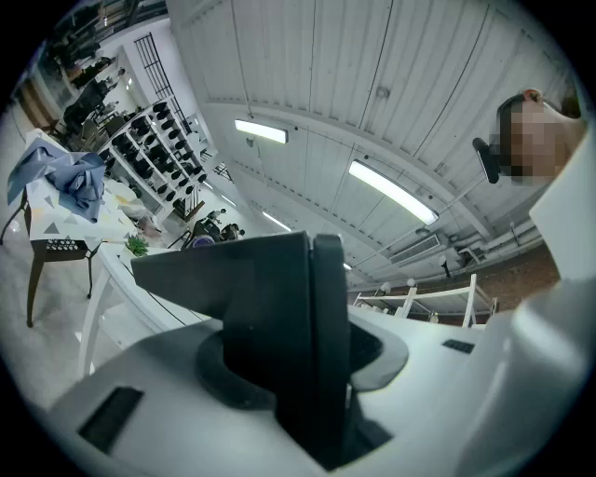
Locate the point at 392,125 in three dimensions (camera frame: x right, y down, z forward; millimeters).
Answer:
(1081, -1305, 1186)

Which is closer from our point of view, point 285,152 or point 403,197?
point 403,197

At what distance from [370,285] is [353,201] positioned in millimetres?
3841

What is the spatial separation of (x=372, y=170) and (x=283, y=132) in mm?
1355

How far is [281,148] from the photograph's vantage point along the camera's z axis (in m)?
2.57

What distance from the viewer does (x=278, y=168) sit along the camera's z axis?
10.319 feet

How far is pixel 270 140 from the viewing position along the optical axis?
99.55 inches

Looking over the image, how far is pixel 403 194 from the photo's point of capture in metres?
1.42

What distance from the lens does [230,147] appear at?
3.57m

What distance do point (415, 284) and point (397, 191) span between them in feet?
5.70

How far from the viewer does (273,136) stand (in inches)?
75.59

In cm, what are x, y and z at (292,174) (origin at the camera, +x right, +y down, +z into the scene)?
(-13.5, -145.8, 306.6)

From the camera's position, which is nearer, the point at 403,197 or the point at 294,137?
the point at 403,197

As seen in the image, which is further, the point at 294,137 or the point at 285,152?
the point at 285,152

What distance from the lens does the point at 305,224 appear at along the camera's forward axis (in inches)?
184.81

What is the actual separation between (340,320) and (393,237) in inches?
125.47

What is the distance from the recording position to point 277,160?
2967 millimetres
